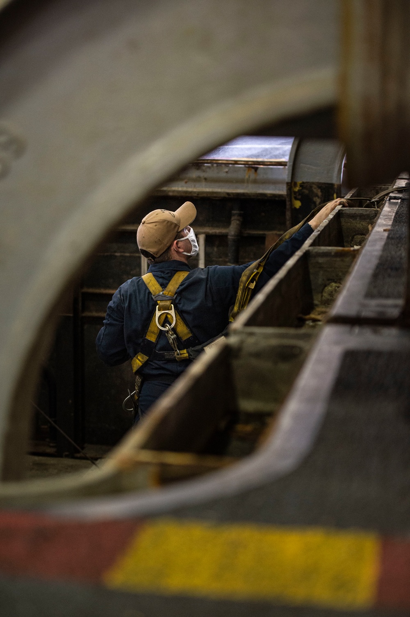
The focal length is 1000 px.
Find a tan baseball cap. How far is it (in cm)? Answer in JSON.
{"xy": [163, 228], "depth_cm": 368.1}
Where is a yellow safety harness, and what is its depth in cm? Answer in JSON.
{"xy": [160, 322], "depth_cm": 364.9}
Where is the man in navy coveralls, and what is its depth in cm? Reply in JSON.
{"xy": [190, 295], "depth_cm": 365.5}
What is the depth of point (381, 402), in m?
2.037
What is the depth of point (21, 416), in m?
2.034
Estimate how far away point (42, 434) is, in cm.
536.3
